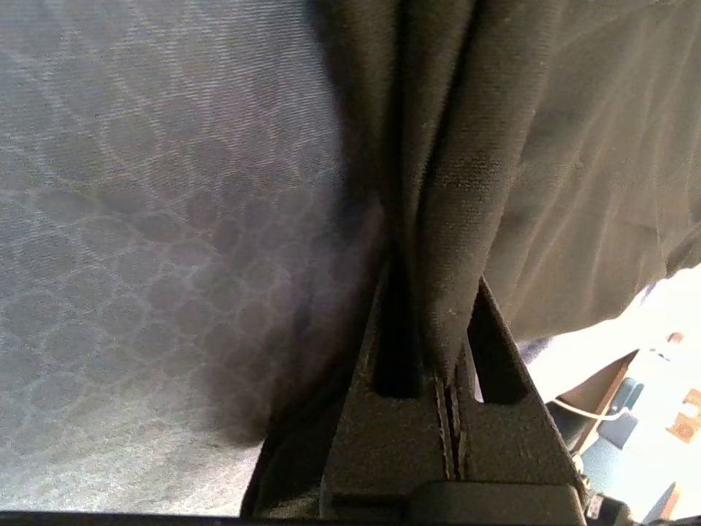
Say which is nearer to the lens: pixel (129, 405) or pixel (302, 39).
[A] pixel (129, 405)
[B] pixel (302, 39)
Answer: B
What's the depth of pixel (353, 253) in this frame?
[A] 18.5 cm
[B] 11.0 cm
Answer: B
Which is closest to the camera between pixel (171, 123) and pixel (604, 387)?
[A] pixel (604, 387)
[B] pixel (171, 123)
Answer: B
What's the camera's distance to pixel (295, 250)?
[A] 10.1 cm
[B] 21.1 cm
Answer: A
